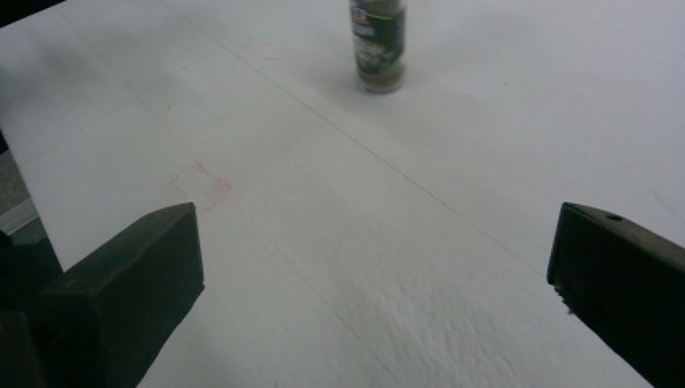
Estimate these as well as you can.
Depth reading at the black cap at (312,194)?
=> Not visible
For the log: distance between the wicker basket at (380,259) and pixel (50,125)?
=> Wicker basket not found
